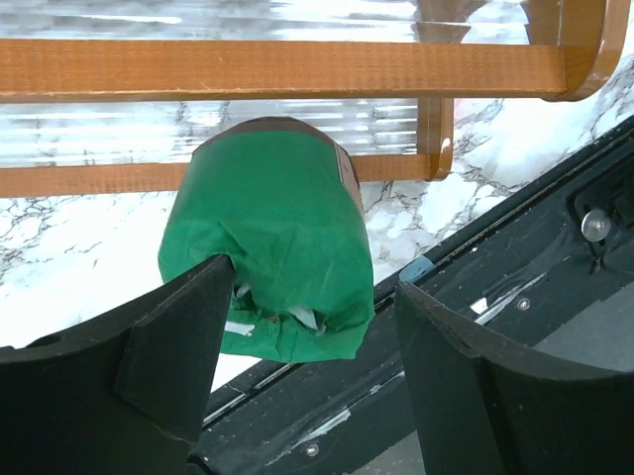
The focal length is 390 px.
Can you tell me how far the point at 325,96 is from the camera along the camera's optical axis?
0.507ft

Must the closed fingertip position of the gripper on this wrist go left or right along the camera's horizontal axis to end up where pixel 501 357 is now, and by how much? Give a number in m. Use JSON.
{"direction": "right", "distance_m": 0.042}

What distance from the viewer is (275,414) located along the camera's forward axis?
1.148 ft

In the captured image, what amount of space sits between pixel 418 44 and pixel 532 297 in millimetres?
297

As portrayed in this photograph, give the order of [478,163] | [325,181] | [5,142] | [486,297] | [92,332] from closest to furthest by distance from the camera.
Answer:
[92,332], [325,181], [5,142], [478,163], [486,297]

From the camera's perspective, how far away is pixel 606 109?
1.123ft

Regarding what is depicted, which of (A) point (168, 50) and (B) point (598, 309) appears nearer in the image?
(A) point (168, 50)

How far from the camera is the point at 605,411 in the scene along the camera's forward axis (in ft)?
0.136

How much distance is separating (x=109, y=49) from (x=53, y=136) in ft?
0.600

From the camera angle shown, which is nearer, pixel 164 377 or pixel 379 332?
pixel 164 377

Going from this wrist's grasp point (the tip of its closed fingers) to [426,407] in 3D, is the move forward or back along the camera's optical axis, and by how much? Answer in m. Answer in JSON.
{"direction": "back", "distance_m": 0.049}

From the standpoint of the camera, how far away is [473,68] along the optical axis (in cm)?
15.8

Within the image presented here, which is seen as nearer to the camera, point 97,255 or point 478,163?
point 97,255

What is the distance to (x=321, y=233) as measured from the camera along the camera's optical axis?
0.161 meters

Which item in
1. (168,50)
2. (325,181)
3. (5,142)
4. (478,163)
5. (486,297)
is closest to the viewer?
(168,50)

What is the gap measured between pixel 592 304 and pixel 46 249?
487 millimetres

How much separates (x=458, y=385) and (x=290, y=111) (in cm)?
26.3

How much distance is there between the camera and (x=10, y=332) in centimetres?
29.9

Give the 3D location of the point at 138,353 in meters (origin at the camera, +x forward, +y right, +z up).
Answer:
(0.083, -0.039, -0.024)

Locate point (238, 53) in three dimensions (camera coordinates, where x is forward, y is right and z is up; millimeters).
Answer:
(143, -30, 70)

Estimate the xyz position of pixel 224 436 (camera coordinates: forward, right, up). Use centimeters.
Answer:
(34.7, -8.6, -17.6)

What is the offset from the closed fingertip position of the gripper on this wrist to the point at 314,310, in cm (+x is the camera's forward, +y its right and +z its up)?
(2.7, 0.4, -1.2)

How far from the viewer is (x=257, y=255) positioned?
16.1 cm

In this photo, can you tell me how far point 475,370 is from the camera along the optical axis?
0.069 m

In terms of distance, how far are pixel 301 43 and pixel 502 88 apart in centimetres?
8.5

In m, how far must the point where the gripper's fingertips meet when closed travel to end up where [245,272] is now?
0.031

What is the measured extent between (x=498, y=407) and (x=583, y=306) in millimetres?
393
